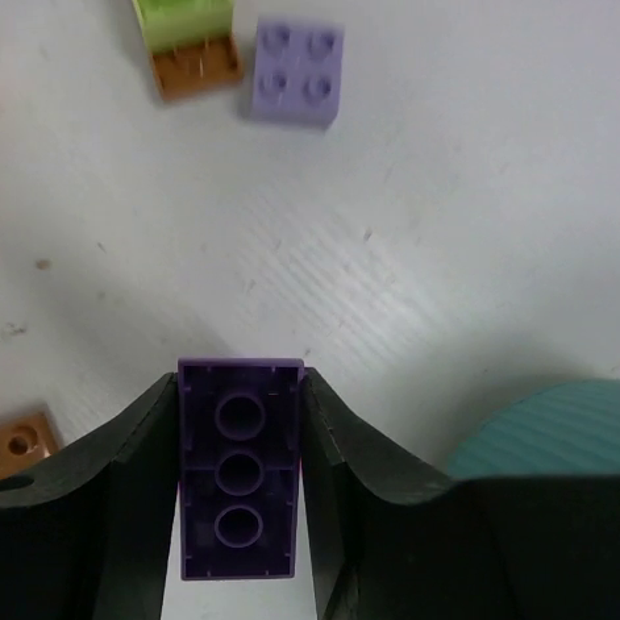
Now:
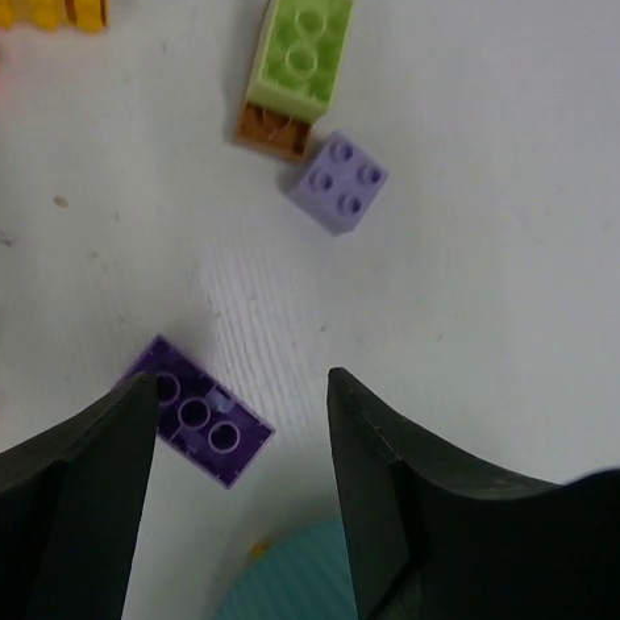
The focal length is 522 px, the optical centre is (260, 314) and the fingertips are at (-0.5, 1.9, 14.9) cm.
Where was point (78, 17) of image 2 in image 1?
out of view
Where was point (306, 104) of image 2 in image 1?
[210, 14]
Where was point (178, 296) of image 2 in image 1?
[201, 289]
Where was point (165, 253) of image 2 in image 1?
[165, 254]
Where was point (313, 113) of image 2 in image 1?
[224, 17]
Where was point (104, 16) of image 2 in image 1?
out of view
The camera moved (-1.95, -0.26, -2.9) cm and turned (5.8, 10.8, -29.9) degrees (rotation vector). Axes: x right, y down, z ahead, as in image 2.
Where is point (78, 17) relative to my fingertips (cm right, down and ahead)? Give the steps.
In image 1: out of view, so can't triangulate
Estimated depth ≈ 19.8 cm
Right of the camera ≈ -7.0 cm
Down from the camera ≈ -11.4 cm
From the fingertips = (right, down, depth) - fingertips = (-7.0, -11.4, 19.8) - (-0.5, 1.9, 14.9) = (-6.5, -13.3, 4.9) cm
Is that point where the fingertips would close? no
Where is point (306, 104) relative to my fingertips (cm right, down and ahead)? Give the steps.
In image 1: (210, 14)
Lens distortion: small
Without the rotation = (210, 14) rotated by (-5.8, -10.8, 29.9) degrees = (257, 66)
Shift in x = 257 - 306 = -49 px
Pixels from centre = 257 - 260 = -3 px
Depth = (focal length · move right - pixels from centre · move ahead) / shift = (522 · (-1.95) - (-3) · (-2.9)) / (-49) = (-1017.9 - 8.7) / (-49) = -1026.6 / (-49) = 21.0 cm
Right of the camera = (x - centre x) · depth / focal length = (306 - 260) · 21.0 / 522 = 1.9 cm
Down from the camera = (y - centre y) · depth / focal length = (104 - 314) · 21.0 / 522 = -8.4 cm
From the fingertips = (right, down, depth) - fingertips = (1.9, -8.4, 21.0) - (-0.5, 1.9, 14.9) = (2.4, -10.3, 6.1) cm
Is that point where the fingertips would close? no
